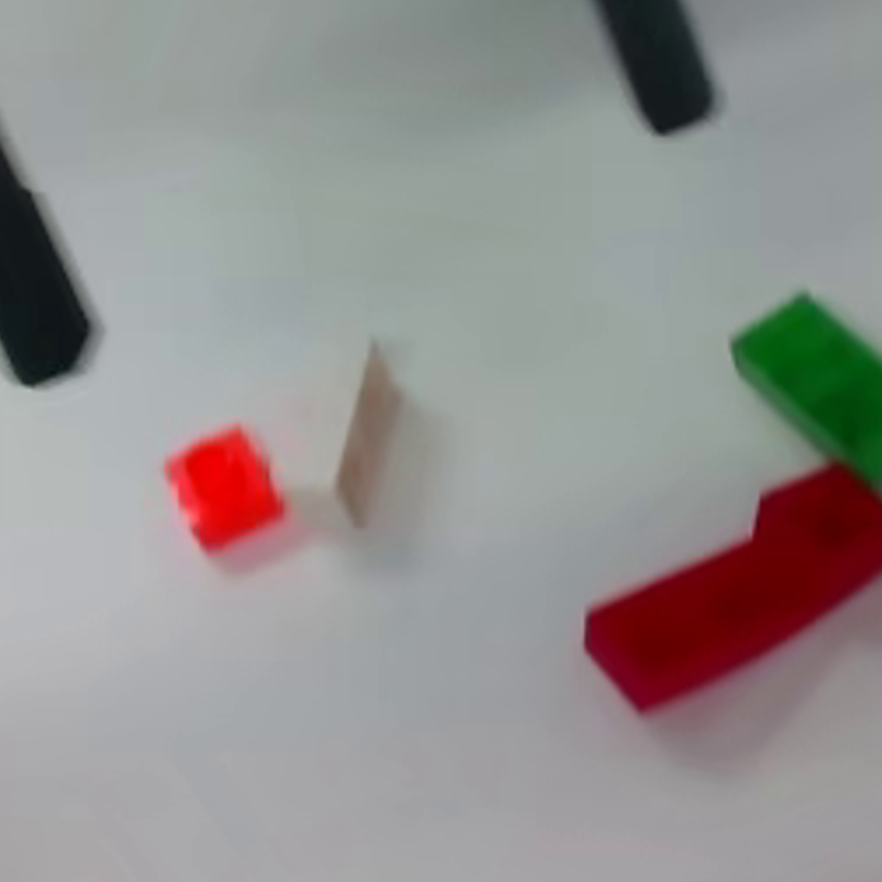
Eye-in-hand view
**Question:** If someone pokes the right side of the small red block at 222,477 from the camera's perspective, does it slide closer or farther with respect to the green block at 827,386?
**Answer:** farther

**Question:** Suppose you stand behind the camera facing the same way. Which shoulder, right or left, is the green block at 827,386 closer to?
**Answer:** right

